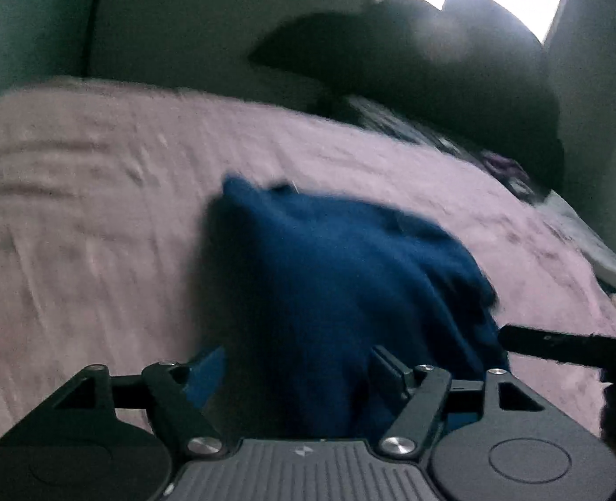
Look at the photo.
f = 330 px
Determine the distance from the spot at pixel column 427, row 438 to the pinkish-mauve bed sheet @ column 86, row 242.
24.2 centimeters.
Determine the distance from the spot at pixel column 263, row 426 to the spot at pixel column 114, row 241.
16.8 centimeters.
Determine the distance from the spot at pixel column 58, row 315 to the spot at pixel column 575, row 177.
256.8 centimeters.
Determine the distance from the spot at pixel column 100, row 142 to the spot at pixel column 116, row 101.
17.6 centimeters.
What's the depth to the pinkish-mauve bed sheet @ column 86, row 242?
20.3 centimeters.
